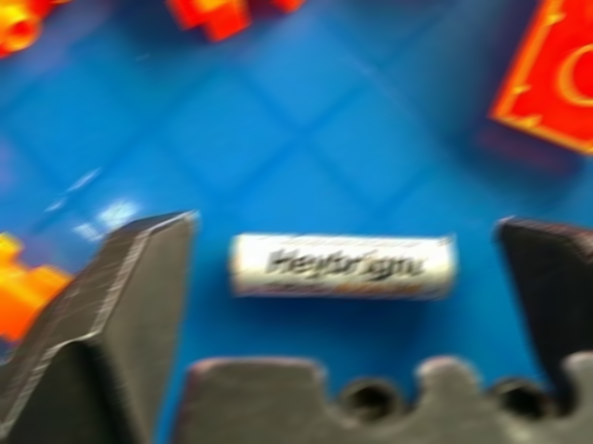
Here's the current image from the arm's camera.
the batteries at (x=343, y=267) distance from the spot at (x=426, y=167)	3.2 cm
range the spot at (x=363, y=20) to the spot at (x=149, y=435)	9.8 cm
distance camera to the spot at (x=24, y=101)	11.8 cm
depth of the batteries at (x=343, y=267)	10.3 cm
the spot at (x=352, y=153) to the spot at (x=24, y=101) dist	7.8 cm
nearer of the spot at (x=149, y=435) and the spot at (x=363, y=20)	the spot at (x=149, y=435)
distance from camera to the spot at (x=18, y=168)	11.6 cm
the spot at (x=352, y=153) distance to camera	11.4 cm
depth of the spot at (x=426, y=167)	11.4 cm
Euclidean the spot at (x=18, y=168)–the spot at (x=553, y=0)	12.1 cm
